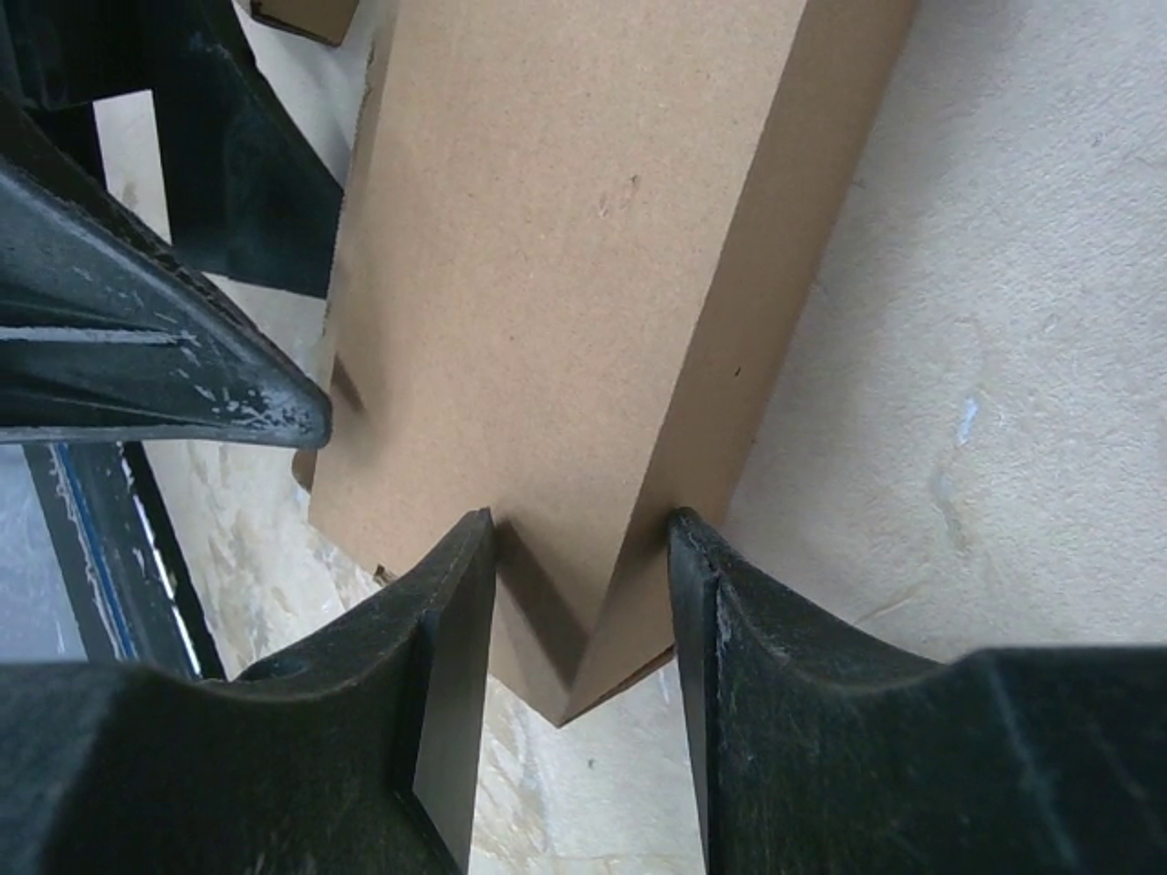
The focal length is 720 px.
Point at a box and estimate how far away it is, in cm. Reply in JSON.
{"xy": [597, 190], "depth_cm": 12.6}
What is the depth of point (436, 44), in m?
0.145
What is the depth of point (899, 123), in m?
0.144
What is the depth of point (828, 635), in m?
0.081
